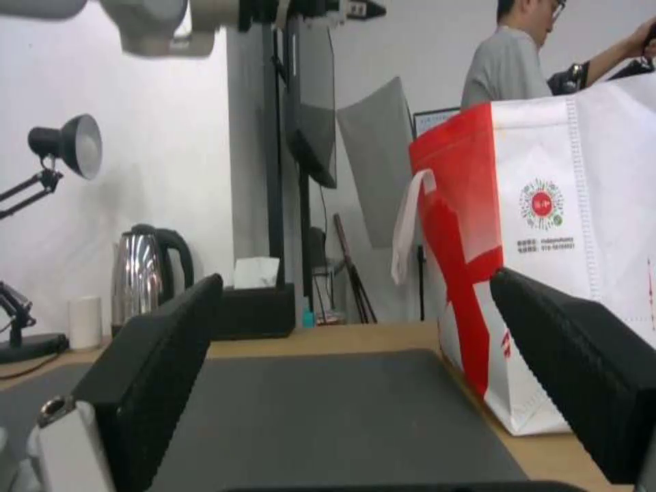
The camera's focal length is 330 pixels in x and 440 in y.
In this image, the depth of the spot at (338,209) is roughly 327.3 cm.
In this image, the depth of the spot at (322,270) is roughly 213.2 cm.
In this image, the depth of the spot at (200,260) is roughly 97.0 cm.
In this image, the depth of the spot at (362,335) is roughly 81.8 cm.
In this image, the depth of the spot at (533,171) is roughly 37.3 cm.
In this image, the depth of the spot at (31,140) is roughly 78.0 cm.
